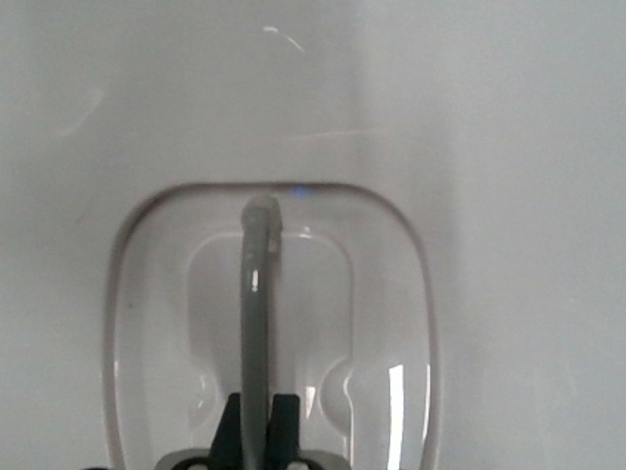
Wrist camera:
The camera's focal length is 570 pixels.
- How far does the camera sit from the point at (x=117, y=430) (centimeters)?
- 16.8 centimetres.
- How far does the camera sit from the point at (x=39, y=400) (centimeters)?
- 16.6 centimetres.
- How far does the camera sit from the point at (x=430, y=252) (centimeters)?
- 15.4 centimetres.
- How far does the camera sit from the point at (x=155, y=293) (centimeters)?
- 16.2 centimetres.
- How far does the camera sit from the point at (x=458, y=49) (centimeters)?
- 14.5 centimetres.
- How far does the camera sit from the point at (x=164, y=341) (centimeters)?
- 16.3 centimetres.
